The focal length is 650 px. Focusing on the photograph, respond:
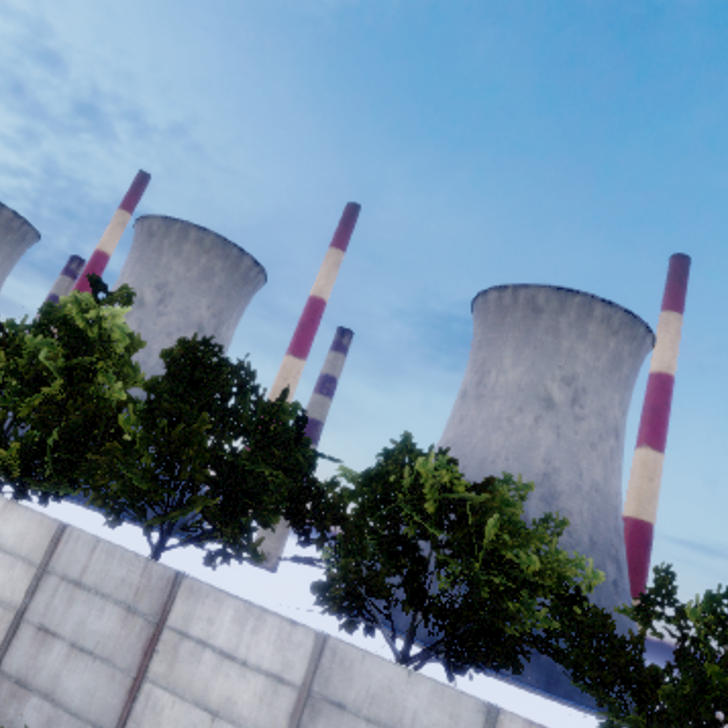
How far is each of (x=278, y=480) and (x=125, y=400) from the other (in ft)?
19.3

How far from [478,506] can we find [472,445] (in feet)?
214

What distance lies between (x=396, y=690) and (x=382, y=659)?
49cm

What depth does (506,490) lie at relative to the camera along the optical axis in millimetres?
18571

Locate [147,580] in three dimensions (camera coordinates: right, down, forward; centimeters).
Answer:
(-426, 415, 1318)

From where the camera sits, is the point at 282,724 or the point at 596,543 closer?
the point at 282,724

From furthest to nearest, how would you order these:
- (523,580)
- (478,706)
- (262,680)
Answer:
(523,580)
(262,680)
(478,706)

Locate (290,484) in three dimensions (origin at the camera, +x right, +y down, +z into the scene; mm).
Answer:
(-2057, 3194, 18289)

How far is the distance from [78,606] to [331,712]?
543 cm

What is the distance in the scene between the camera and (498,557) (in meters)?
17.0

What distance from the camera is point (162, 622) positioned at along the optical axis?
1278cm

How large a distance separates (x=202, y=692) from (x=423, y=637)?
5942 centimetres

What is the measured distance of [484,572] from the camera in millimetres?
16646

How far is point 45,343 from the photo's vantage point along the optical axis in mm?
19387

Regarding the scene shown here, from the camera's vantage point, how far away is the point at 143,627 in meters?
12.9

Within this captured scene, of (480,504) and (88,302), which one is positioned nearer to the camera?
(480,504)

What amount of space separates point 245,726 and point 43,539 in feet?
18.7

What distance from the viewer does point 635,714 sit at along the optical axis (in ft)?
49.5

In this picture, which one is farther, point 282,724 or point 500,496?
point 500,496

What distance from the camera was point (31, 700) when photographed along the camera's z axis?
12.9 m

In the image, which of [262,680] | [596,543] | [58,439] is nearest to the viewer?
[262,680]

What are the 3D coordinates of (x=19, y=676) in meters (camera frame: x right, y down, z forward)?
(-6.67, 5.93, 13.09)

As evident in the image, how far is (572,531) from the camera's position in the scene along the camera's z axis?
7395cm
